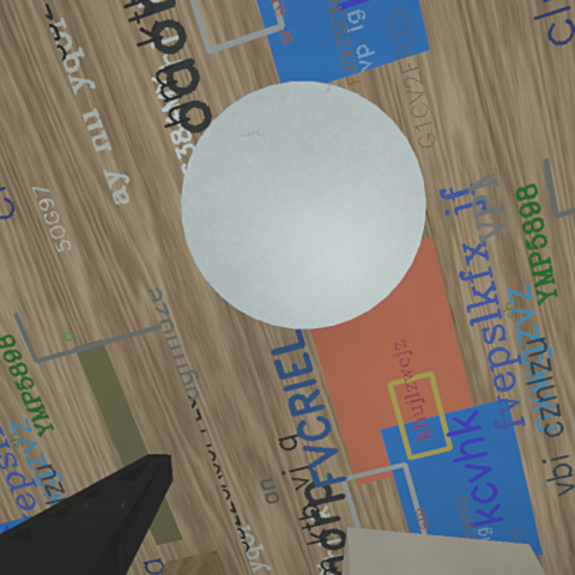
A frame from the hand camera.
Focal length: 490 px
left shift needed to align gripper with the cylinder?
A) No B) Yes
Answer: B
Which of point (95, 49) and point (255, 332) has the smaller distance to the fingertips?
A) point (95, 49) B) point (255, 332)
Answer: B
How much up-down offset separates the cylinder from the TCP's approach line in the tool frame?
A) 6 cm down B) 6 cm up
Answer: B
